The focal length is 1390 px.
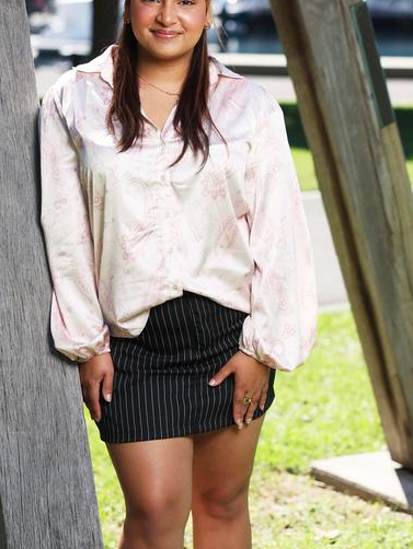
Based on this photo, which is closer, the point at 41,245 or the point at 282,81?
the point at 41,245

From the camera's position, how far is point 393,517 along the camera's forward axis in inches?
188

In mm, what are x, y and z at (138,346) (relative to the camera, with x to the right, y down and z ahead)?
(-149, 158, 3044)

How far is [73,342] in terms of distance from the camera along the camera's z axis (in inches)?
110

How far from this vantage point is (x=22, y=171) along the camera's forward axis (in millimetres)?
2774

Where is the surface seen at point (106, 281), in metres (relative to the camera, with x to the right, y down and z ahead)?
(-0.21, 0.02, 2.96)

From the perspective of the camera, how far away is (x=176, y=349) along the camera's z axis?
3.05m

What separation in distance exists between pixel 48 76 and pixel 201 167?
23.8 metres

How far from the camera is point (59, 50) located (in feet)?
115

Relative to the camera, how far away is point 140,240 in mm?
2926

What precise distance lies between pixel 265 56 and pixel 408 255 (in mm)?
27733

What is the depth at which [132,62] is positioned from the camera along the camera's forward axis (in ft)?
10.1

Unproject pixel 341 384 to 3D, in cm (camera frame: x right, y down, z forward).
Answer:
(64, 53, 661)

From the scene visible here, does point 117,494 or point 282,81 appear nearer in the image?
point 117,494

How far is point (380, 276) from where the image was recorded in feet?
16.0

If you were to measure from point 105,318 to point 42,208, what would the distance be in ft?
1.04

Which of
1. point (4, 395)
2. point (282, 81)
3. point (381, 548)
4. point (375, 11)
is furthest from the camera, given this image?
point (375, 11)

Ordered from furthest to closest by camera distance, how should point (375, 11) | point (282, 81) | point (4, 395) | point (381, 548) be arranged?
point (375, 11) > point (282, 81) > point (381, 548) > point (4, 395)

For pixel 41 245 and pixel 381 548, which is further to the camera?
pixel 381 548

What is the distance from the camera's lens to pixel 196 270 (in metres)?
2.99

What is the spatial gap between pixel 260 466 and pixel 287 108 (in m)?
16.5

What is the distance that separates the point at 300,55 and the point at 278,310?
187cm

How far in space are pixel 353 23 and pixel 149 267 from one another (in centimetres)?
204
